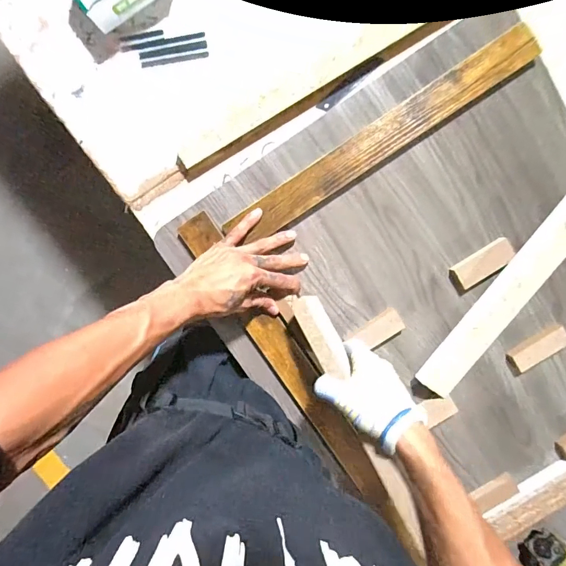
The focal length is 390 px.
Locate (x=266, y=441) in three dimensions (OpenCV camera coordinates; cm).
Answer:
(-1.8, 17.2, 42.1)

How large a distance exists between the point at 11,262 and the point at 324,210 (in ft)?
4.306

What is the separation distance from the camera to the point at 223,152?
51.5 cm

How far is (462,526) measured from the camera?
0.354 meters

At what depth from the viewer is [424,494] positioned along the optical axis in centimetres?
37.5

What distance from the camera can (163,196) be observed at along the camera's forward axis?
52.8cm

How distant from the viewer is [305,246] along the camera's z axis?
0.522 m

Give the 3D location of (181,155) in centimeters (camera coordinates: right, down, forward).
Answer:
(-13.2, -16.6, 50.5)

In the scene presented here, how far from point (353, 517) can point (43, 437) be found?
0.266 m

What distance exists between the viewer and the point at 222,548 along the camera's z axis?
21.9cm

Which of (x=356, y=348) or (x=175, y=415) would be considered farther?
(x=356, y=348)

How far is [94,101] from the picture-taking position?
1.640ft

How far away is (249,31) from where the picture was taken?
48.5 centimetres

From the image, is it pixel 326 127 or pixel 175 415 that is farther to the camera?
pixel 326 127

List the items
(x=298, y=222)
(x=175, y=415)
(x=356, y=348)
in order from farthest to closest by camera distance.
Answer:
(x=298, y=222)
(x=356, y=348)
(x=175, y=415)

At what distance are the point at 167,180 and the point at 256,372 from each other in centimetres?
29.2

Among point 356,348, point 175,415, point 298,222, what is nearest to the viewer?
point 175,415

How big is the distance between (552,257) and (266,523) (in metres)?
0.478

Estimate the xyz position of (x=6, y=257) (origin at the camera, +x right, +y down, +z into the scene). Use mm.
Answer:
(-962, -88, 1349)

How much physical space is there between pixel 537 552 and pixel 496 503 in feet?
0.291

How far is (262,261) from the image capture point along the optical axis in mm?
486

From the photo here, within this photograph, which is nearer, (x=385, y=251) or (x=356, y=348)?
(x=356, y=348)

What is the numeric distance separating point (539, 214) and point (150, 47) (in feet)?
1.825
